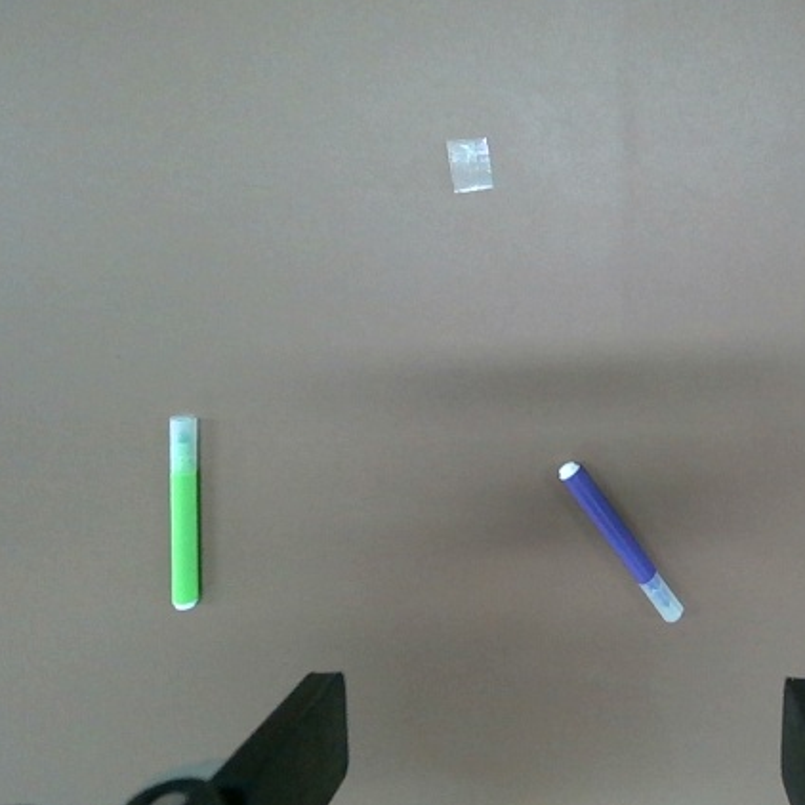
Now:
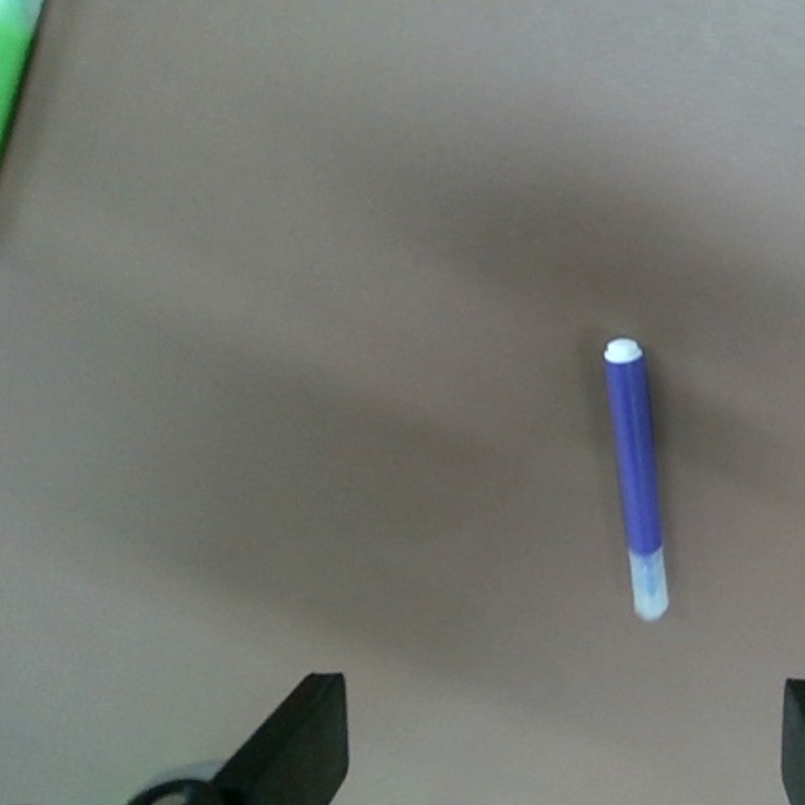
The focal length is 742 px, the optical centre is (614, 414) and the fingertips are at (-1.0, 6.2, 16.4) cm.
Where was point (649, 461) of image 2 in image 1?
[623, 531]
